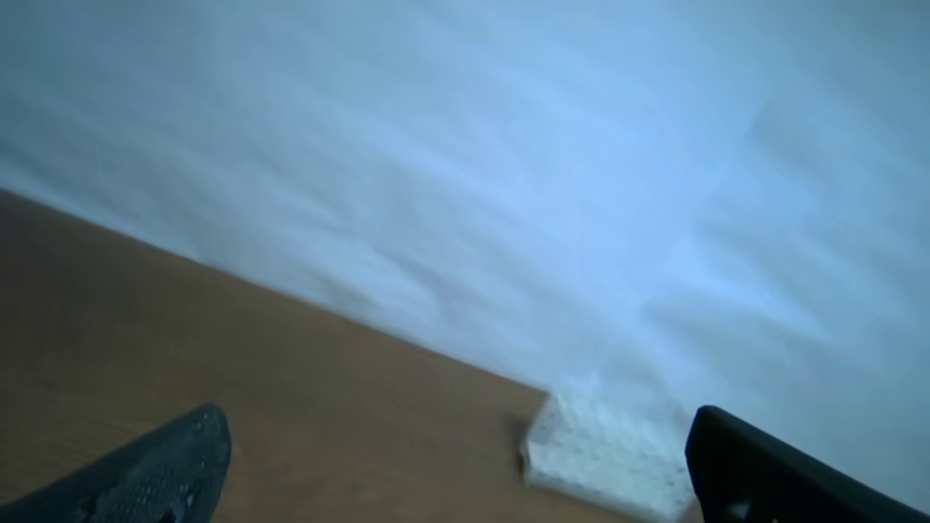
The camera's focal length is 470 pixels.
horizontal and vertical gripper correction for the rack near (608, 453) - 138 mm right and 314 mm down
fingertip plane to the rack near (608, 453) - 279 mm
